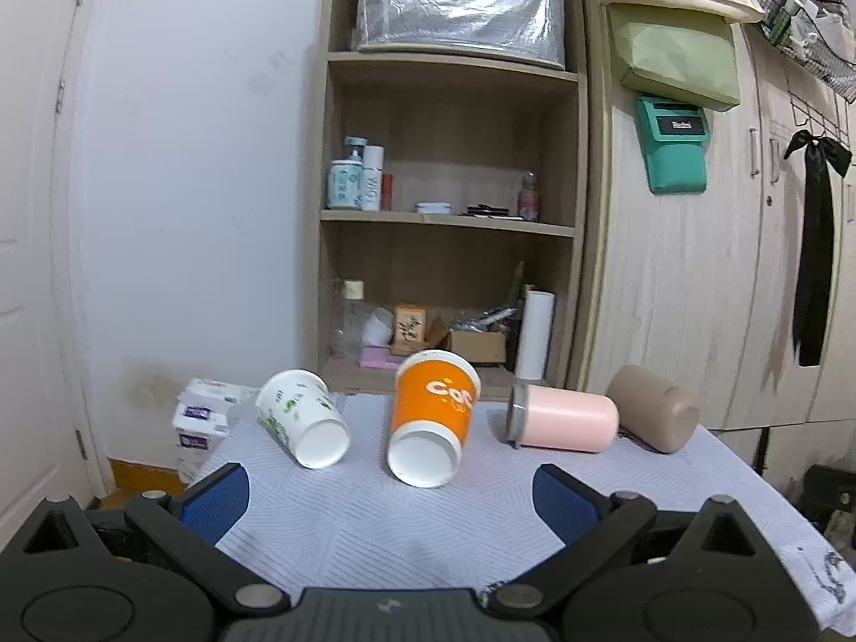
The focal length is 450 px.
(1) Is the list [the tan cup located at [655, 408], the orange paper cup located at [434, 417]] already sorted by image x from smallest to largest, with x growing rightward?
Solution: No.
(2) If a spotlight crossed the photo starting at the left edge, would it light the tan cup located at [655, 408] before or after lighting the centre?
Solution: After.
(3) Suppose a fan blew on the pink cup located at [565, 415] from the side that faces the centre of the picture. Which way would it get pushed, right or left?
Solution: Right.
